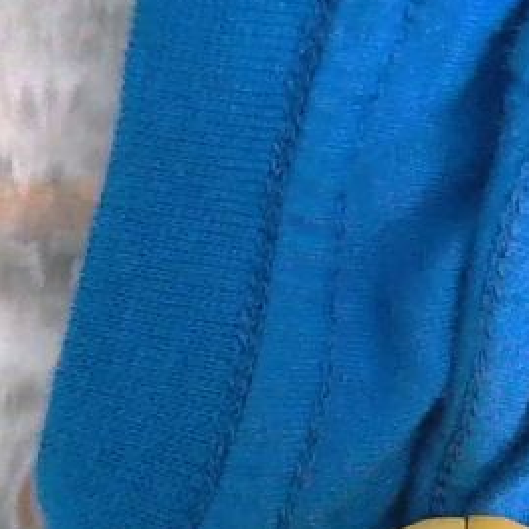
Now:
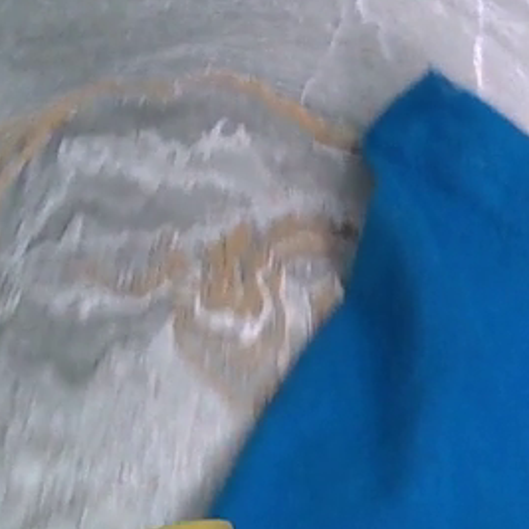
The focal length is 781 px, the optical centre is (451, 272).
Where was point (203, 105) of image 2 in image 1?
out of view
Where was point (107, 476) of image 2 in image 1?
out of view
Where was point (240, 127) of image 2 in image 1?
out of view
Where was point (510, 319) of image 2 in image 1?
out of view
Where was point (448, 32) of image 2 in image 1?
out of view
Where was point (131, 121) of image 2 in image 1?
out of view
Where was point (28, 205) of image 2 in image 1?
out of view
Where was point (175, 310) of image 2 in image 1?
out of view
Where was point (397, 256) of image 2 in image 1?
out of view
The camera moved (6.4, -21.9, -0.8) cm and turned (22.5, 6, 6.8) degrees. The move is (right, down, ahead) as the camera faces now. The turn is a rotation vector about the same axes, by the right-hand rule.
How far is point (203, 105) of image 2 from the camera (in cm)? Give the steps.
Same point in image 1: out of view, so can't triangulate
Estimated depth ≈ 14.7 cm
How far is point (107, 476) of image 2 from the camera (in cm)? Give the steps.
Same point in image 1: out of view, so can't triangulate
Estimated depth ≈ 13.1 cm
